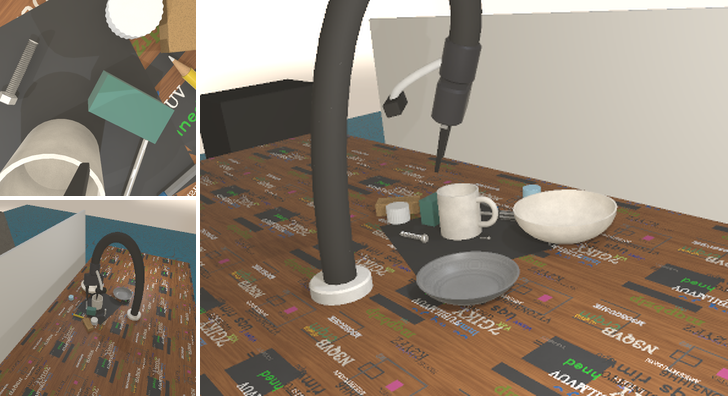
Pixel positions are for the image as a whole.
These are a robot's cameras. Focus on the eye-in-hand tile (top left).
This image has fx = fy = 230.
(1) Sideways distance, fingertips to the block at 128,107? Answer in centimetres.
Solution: Left 0.9 cm
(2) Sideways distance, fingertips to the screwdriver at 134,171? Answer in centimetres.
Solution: Left 0.2 cm
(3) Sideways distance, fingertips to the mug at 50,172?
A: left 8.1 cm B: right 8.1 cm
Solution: A
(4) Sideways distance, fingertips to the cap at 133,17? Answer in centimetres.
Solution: Left 0.6 cm
